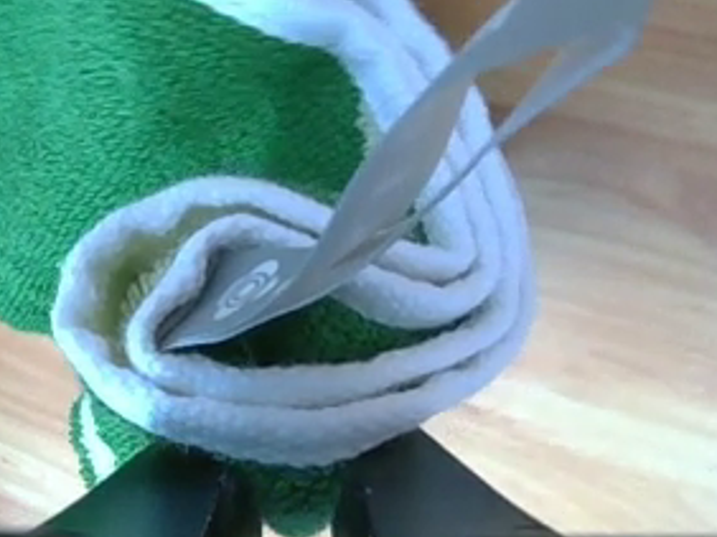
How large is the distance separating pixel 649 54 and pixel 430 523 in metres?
0.065

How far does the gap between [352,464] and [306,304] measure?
2.2cm

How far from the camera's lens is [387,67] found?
0.114m

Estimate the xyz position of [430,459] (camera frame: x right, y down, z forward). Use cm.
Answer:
(0.7, 1.9, 9.8)

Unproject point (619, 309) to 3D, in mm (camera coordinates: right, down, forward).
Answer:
(39, 6, 152)

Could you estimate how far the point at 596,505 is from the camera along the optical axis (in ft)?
0.637

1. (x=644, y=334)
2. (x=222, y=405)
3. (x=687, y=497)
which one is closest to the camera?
(x=222, y=405)

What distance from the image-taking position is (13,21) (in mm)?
136

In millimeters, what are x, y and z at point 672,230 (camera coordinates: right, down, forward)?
(43, -5, 136)

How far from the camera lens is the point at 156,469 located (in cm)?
9.4

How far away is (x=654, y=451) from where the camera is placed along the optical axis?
0.174 metres

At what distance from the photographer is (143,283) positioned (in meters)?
0.117

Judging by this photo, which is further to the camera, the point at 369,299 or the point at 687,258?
the point at 687,258

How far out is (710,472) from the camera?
0.172 meters

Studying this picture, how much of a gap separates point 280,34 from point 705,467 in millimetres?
107

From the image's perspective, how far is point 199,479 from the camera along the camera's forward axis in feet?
0.298

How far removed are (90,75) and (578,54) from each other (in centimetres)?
6.3

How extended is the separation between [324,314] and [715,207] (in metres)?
0.055

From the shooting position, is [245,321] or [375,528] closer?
[375,528]

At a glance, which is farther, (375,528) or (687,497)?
(687,497)

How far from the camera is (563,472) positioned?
190 mm

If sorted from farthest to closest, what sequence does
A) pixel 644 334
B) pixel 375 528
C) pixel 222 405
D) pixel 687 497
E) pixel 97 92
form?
pixel 687 497, pixel 644 334, pixel 97 92, pixel 222 405, pixel 375 528

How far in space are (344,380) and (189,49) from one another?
4.5 cm
